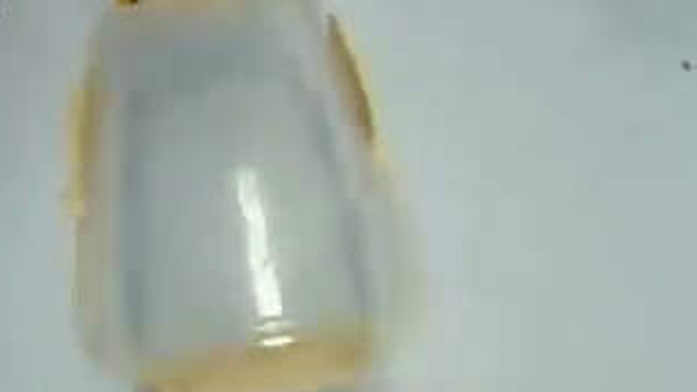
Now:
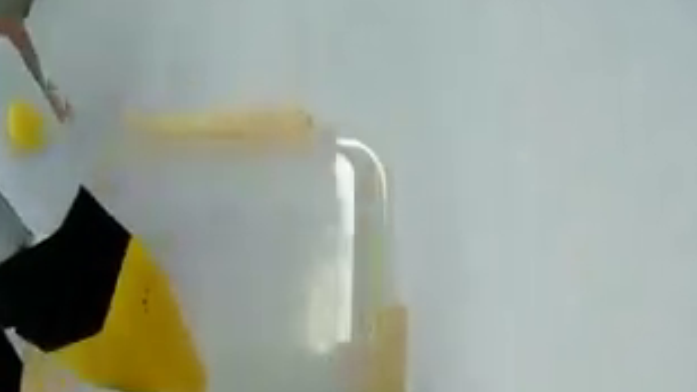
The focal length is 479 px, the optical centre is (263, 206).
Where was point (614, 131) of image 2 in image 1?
[461, 13]
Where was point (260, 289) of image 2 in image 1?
[226, 140]
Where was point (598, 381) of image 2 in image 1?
[514, 153]
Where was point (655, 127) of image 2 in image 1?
[493, 7]
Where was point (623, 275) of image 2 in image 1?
[500, 88]
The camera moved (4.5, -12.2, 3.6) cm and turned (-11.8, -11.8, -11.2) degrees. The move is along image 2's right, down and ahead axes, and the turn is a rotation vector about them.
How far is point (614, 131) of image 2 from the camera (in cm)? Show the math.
Same point in image 1: (461, 13)
Lens distortion: too large to triangulate
Estimated depth ≈ 20.3 cm
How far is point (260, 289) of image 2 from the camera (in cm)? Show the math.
Same point in image 1: (226, 140)
Lens distortion: small
Corrected for the turn = (226, 140) rotated by (11.8, 11.8, 11.2) degrees = (350, 38)
Parallax in y = 38 − 289 = -251 px
Pixels from centre = 38 − 206 = -168 px
Depth = (focal length × move down − pixels from centre × move ahead) ÷ parallax = (479 × (-12.2) − (-168) × 3.6) ÷ (-251) = (-5843.8 − (-604.8)) ÷ (-251) = -5239 ÷ (-251) = 20.9 cm
